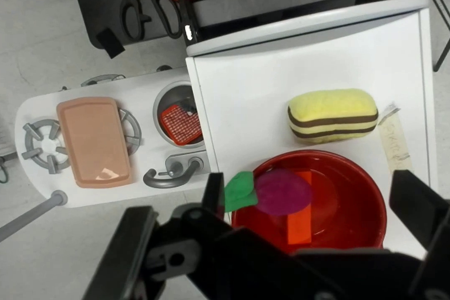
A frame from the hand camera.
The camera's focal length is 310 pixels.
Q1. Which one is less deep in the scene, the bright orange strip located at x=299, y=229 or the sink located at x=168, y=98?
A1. The bright orange strip is nearer.

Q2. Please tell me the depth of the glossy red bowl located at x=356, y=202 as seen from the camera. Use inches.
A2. 13.2 in or so.

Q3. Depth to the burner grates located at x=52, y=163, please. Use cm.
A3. It's about 77.0 cm away.

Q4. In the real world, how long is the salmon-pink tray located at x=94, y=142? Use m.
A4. 0.224 m or so.

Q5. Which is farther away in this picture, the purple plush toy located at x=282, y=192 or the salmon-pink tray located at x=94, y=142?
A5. The salmon-pink tray is the more distant one.

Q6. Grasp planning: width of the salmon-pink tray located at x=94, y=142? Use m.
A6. roughly 0.149 m

